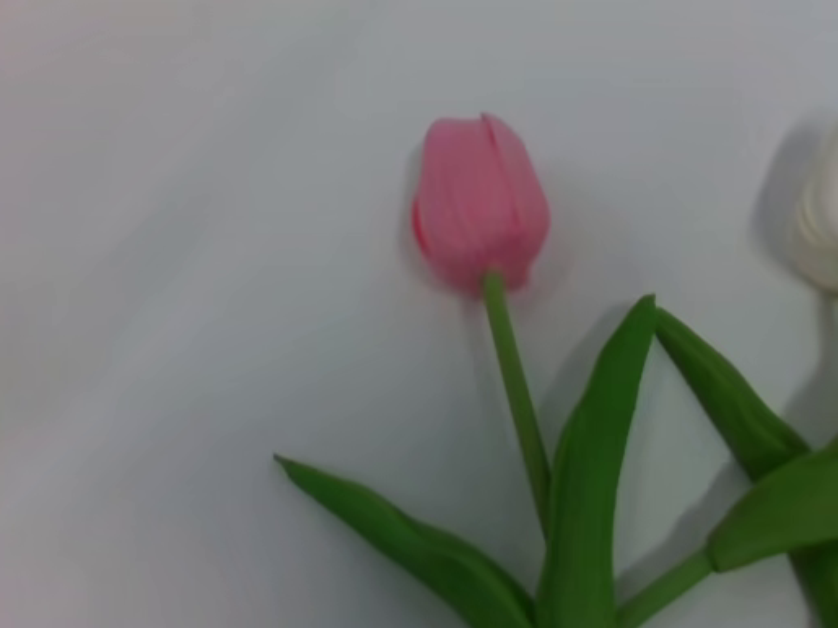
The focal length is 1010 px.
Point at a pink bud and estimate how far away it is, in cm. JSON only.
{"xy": [480, 200], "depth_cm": 24.0}
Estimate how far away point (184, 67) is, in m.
0.295
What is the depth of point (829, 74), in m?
0.282
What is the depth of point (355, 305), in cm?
26.4
